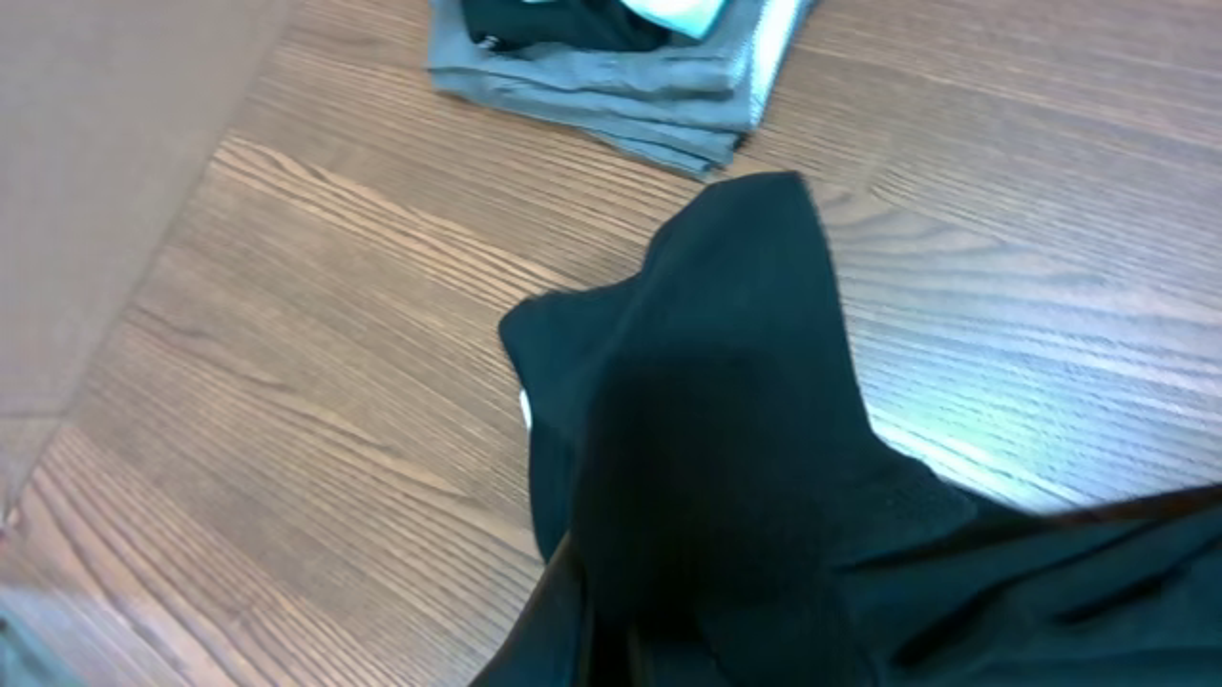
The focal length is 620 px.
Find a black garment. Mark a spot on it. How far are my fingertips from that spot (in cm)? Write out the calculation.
Where the fingertips would meet: at (607, 564), depth ≈ 9.5 cm
Black garment: at (604, 27), depth ≈ 37.8 cm
Ahead = object depth - fingertip depth = 37.8 - 9.5 = 28.3 cm
Right of the fingertips ≈ -0.5 cm
Down from the fingertips ≈ -22.8 cm
Distance = sqrt(ahead^2 + right^2 + down^2) = sqrt(28.3^2 + (-0.5)^2 + (-22.8)^2) = 36.3 cm
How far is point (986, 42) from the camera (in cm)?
39.0
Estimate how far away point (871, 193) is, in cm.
38.9
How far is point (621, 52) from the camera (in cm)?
38.7
